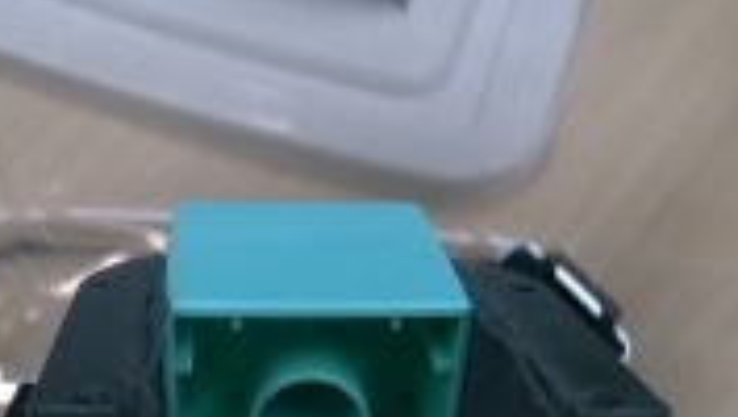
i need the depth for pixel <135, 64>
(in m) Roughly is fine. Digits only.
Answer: 0.31
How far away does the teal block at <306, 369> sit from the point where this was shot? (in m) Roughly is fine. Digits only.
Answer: 0.10
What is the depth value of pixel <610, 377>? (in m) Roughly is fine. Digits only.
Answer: 0.08
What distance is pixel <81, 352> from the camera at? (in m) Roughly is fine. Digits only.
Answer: 0.08
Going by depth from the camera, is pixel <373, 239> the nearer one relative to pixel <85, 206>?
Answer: yes
